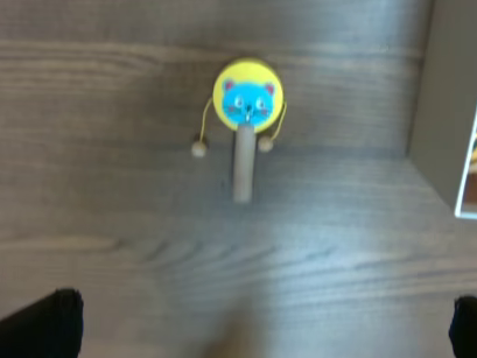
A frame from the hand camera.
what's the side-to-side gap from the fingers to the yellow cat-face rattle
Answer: left by 0.6 inches
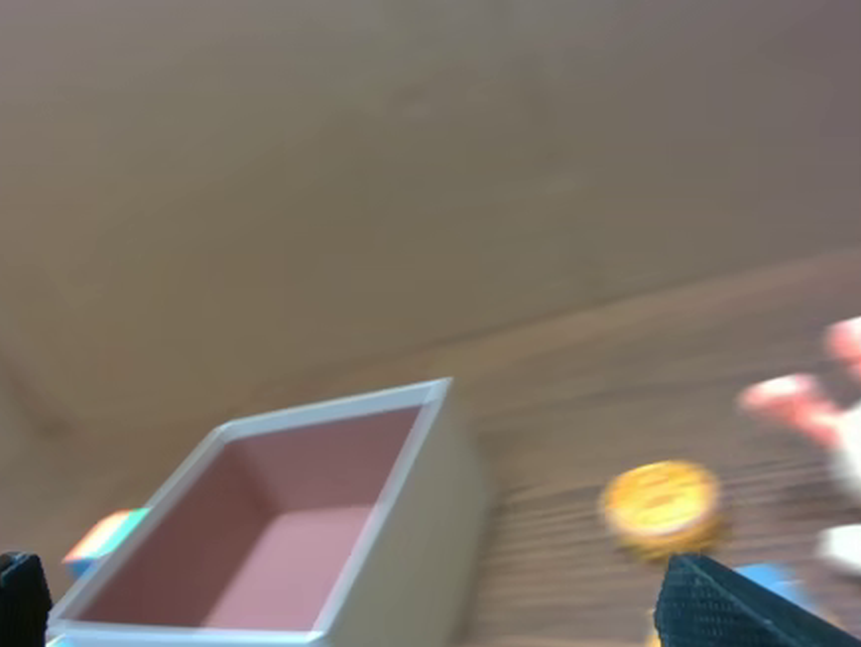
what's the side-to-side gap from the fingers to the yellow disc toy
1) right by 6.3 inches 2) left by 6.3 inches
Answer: 1) right by 6.3 inches
